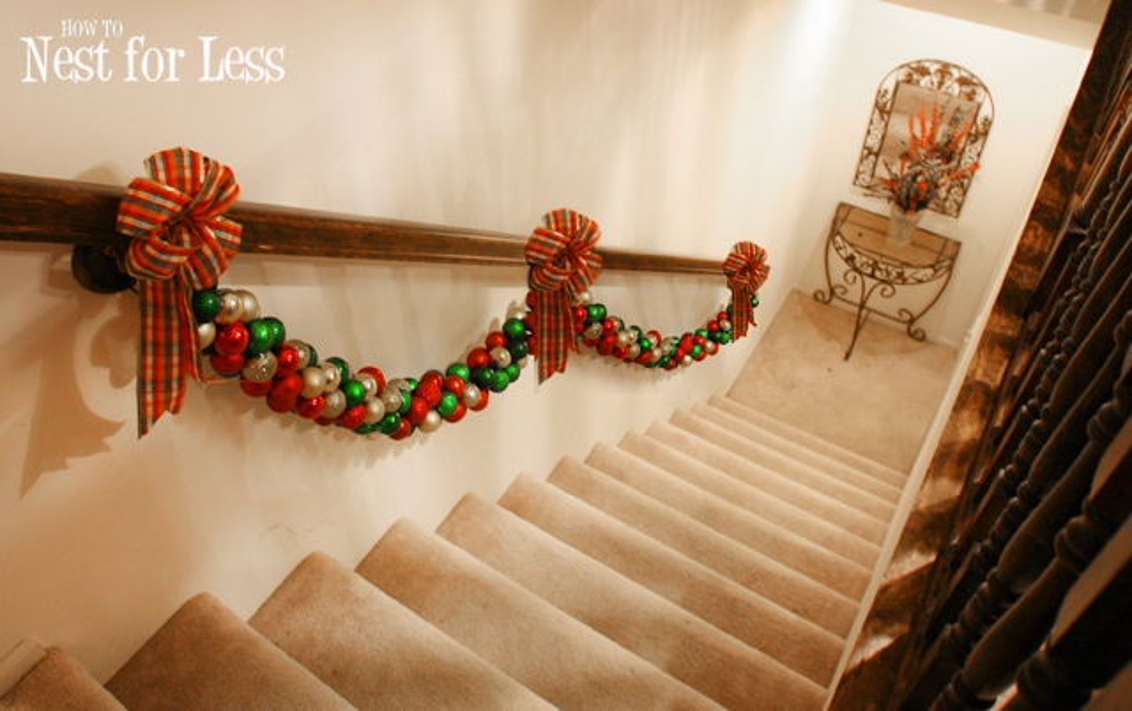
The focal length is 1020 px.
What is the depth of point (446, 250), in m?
2.156
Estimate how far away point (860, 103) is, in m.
4.956
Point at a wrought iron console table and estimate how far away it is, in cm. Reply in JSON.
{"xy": [883, 267], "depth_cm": 490.1}
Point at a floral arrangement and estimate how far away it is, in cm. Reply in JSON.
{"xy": [925, 161], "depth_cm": 479.3}
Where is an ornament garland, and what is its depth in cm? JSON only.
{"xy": [331, 382], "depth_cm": 207.0}
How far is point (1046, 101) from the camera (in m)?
4.554
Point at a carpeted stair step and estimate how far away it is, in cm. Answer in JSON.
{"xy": [676, 579], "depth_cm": 261.9}
